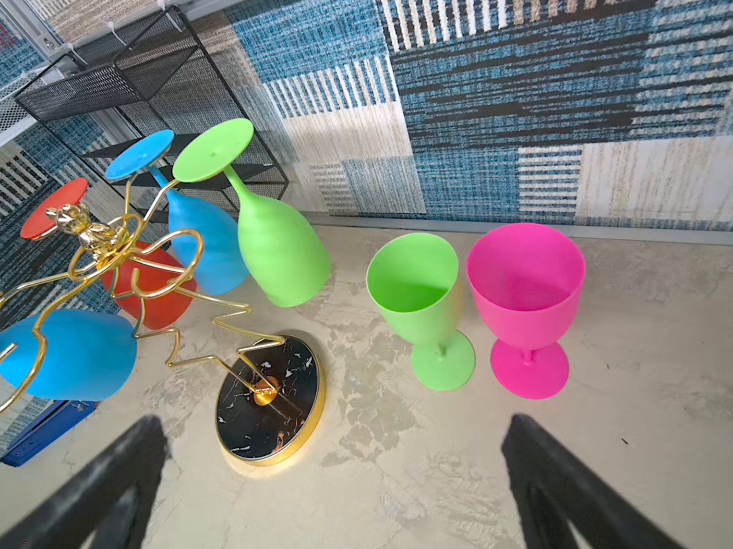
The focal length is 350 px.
### How much jaw opening does the green cup at <411, 278> require?
Roughly 0.066 m.

### depth from camera for the green cup at <411, 278>
I'd say 0.366 m.

